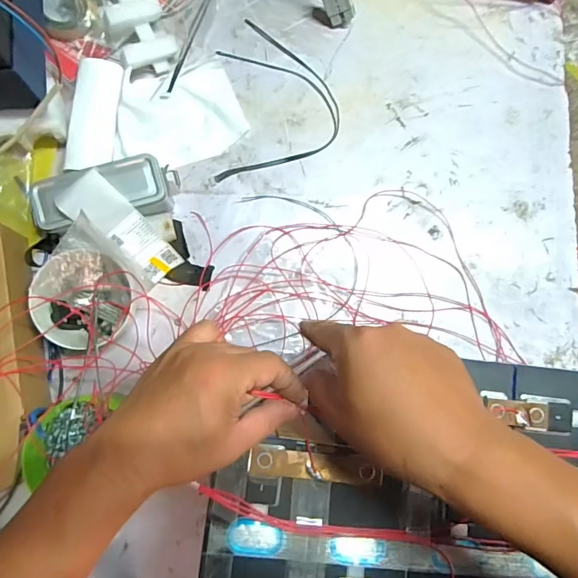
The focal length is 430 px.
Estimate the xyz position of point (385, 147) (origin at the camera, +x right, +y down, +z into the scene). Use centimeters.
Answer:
(13.1, -19.3, 58.4)

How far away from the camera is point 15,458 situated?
44.7cm

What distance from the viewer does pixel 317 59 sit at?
23.09 inches

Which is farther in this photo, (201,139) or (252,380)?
(201,139)

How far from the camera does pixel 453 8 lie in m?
0.60

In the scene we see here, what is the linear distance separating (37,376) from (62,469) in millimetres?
276

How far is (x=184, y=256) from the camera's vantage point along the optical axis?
552mm

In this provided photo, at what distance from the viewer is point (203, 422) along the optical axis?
0.28 meters

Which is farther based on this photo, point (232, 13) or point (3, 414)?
point (232, 13)

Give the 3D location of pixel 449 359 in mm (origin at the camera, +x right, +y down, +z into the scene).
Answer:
(102, 45, 273)

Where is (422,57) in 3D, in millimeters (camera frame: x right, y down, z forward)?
(186, -321, 595)

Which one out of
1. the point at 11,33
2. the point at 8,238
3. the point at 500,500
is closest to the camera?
the point at 500,500

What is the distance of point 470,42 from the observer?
1.987 feet

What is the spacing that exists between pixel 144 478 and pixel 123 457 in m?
0.02

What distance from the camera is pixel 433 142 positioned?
590 millimetres

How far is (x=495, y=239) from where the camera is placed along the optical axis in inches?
22.82

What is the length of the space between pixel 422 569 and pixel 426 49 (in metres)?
0.62

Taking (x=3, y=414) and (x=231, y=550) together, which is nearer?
(x=231, y=550)

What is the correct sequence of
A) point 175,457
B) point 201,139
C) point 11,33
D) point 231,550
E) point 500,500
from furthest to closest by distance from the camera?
point 201,139 → point 11,33 → point 231,550 → point 175,457 → point 500,500

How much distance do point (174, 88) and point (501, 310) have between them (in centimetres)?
52.1

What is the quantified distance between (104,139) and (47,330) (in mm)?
249

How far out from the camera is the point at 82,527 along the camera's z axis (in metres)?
0.25

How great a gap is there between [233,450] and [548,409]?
0.26 m
